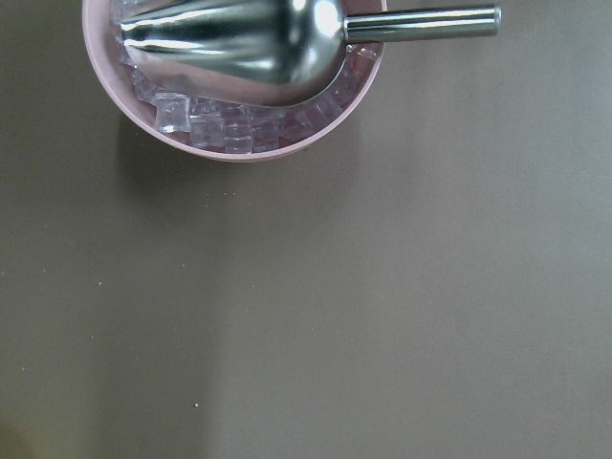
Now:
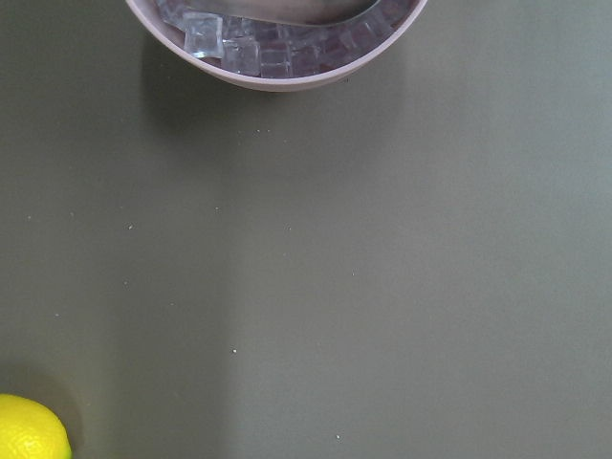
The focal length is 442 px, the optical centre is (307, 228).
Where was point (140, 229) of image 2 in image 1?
[109, 285]
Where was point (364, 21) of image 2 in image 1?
[316, 103]
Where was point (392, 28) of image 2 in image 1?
[341, 108]
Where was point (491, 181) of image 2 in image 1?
[439, 241]
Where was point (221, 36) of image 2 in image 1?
[189, 113]
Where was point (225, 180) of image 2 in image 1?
[192, 239]
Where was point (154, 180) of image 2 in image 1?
[125, 239]
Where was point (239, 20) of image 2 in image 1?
[206, 100]
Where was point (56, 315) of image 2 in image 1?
[23, 369]
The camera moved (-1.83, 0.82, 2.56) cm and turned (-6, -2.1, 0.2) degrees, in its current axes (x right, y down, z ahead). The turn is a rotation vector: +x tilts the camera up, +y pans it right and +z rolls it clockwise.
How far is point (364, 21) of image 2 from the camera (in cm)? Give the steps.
In image 1: (316, 103)
Lens distortion: small
Corrected for the turn = (316, 103) rotated by (6, 2.1, -0.2) degrees = (332, 51)
Shift in x = 332 - 364 = -32 px
Pixels from centre = 332 - 307 = 25 px
Depth = (focal length * move right - pixels from centre * move ahead) / shift = (442 * (-1.83) - 25 * 2.56) / (-32) = (-808.86 - 64) / (-32) = -872.86 / (-32) = 27.3 cm
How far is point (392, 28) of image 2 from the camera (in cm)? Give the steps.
In image 1: (341, 108)
Lens distortion: small
Corrected for the turn = (341, 108) rotated by (6, 2.1, -0.2) degrees = (358, 56)
Shift in x = 358 - 392 = -34 px
Pixels from centre = 358 - 307 = 51 px
Depth = (focal length * move right - pixels from centre * move ahead) / shift = (442 * (-1.83) - 51 * 2.56) / (-34) = (-808.86 - 130.56) / (-34) = -939.42 / (-34) = 27.6 cm
